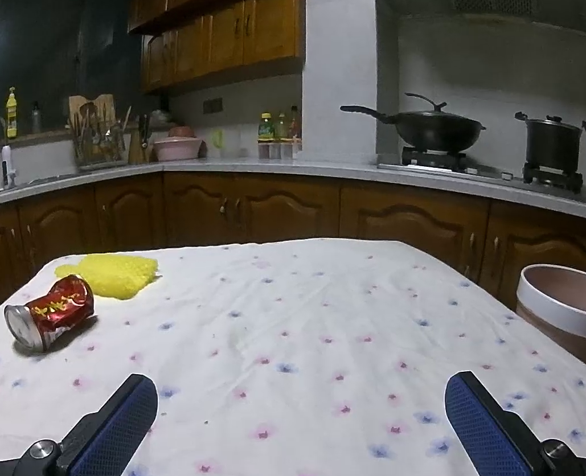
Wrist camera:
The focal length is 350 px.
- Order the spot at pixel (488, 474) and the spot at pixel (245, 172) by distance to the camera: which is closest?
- The spot at pixel (488, 474)
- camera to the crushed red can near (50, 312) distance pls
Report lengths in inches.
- Roughly 11.2 inches
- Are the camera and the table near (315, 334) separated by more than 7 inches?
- Yes
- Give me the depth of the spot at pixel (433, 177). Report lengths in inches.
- Roughly 36.6 inches
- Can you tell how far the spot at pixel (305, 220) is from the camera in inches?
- Roughly 46.6 inches
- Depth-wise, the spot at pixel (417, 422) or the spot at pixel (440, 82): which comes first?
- The spot at pixel (417, 422)
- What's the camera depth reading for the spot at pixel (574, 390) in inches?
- Roughly 8.2 inches
